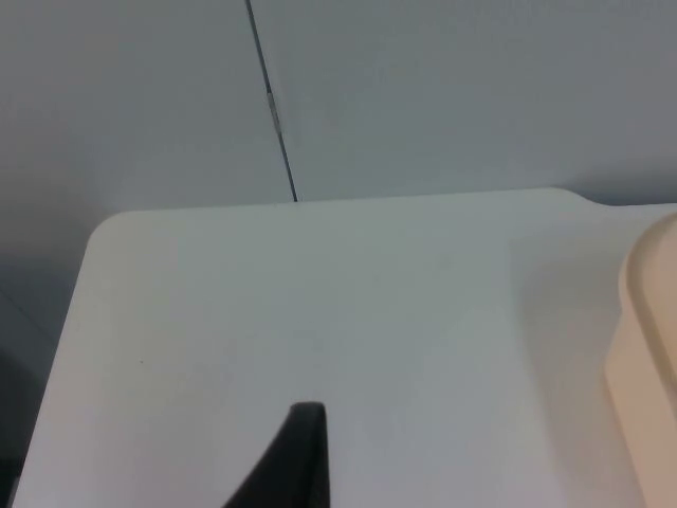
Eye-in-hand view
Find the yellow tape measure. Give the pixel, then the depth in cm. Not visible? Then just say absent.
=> absent
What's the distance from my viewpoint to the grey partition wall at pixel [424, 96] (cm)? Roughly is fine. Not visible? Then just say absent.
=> around 57cm
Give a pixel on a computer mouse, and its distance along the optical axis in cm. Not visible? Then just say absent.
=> absent
